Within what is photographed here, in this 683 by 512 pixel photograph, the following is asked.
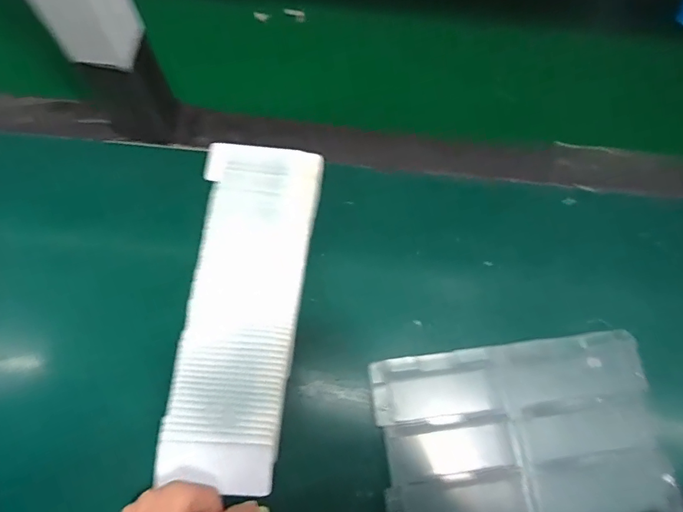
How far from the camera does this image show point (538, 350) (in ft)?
1.170

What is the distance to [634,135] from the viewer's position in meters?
0.961

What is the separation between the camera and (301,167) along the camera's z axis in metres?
0.405

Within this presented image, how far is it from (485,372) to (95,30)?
0.362m

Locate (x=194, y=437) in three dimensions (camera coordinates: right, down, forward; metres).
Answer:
(-0.108, 0.133, 0.342)

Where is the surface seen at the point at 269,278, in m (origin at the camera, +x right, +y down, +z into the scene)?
(-0.059, 0.019, 0.384)

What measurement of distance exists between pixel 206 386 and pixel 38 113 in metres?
0.310

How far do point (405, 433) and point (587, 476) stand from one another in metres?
0.135

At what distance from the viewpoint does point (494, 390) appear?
35.0cm

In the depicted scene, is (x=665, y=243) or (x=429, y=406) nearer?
(x=429, y=406)

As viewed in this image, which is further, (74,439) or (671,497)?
(74,439)

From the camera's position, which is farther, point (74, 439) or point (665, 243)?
point (74, 439)

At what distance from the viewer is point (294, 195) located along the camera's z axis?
1.297ft

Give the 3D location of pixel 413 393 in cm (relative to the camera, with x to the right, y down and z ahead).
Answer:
(5.4, 10.3, 34.6)

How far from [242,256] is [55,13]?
0.197 metres

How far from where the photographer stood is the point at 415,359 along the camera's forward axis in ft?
1.176

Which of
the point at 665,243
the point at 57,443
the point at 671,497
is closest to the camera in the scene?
the point at 671,497

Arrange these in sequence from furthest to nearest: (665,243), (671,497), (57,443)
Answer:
(57,443) > (665,243) > (671,497)

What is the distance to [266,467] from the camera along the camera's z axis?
335mm

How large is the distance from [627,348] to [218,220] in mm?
337

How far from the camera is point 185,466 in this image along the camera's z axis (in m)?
0.335

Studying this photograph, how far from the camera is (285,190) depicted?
0.398 meters

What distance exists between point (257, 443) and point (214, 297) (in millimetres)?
118
